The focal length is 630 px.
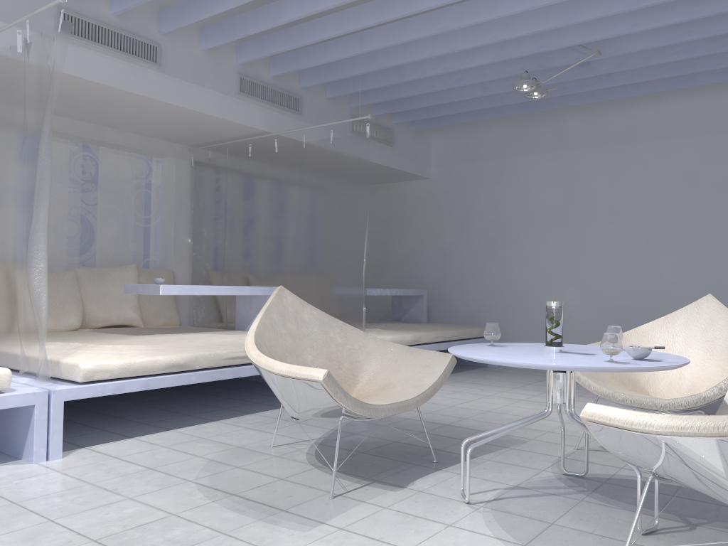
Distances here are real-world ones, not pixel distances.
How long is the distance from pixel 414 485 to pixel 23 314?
1852 mm

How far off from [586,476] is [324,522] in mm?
1177

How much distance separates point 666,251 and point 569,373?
3.97 meters

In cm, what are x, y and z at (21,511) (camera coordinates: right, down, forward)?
(-113, 78, 207)

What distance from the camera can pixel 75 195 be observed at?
5.05 metres

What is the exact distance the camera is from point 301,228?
4832 millimetres

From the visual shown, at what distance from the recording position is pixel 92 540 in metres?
1.85

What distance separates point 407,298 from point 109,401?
11.3 ft

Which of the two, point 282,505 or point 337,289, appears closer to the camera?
point 282,505

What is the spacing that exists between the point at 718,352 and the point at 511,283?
3542mm

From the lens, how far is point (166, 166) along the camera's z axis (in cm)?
565

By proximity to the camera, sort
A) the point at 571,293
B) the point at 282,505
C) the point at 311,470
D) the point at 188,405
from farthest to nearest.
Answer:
1. the point at 571,293
2. the point at 188,405
3. the point at 311,470
4. the point at 282,505

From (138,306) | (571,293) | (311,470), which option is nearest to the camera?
(311,470)

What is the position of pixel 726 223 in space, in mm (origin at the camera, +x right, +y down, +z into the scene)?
(3083, -421, 5366)

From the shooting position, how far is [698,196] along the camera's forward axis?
550 centimetres

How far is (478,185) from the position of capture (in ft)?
22.2

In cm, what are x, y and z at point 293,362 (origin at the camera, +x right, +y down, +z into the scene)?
(-30, 39, 274)

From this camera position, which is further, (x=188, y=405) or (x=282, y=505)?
(x=188, y=405)

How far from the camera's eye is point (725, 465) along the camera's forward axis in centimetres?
139

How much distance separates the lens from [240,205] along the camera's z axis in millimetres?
5242

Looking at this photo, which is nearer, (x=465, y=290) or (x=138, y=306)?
(x=138, y=306)

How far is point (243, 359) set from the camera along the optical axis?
3.54 meters

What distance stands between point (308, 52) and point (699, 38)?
9.02 feet
